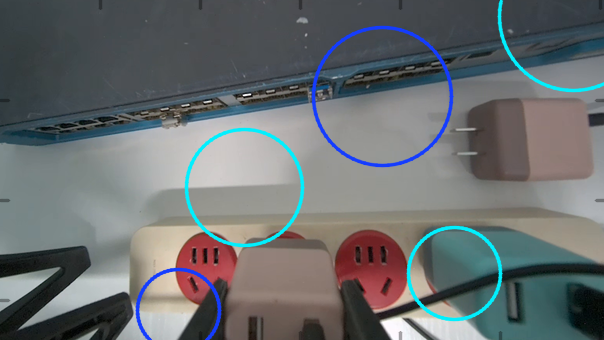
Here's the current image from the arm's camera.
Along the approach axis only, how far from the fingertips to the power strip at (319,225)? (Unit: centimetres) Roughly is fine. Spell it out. Five centimetres
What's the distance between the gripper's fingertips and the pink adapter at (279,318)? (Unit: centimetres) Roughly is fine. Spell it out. One centimetre
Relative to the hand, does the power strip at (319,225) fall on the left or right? Right
